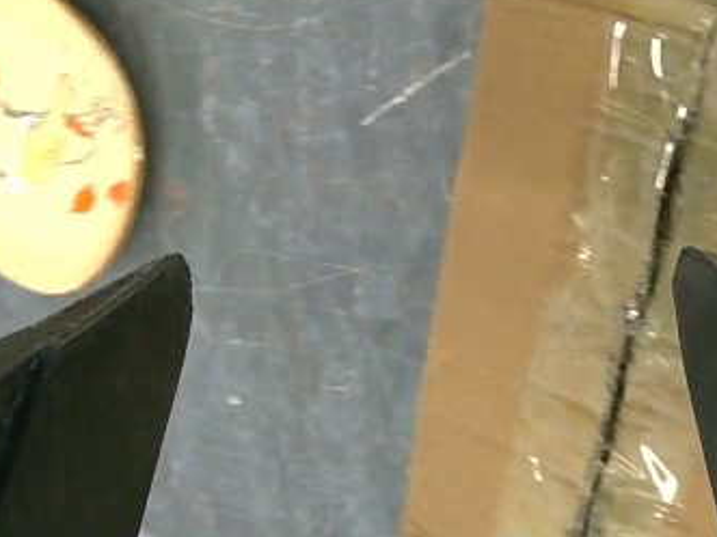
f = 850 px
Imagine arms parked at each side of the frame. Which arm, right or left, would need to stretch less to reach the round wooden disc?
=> Left
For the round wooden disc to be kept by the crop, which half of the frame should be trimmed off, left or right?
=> Right
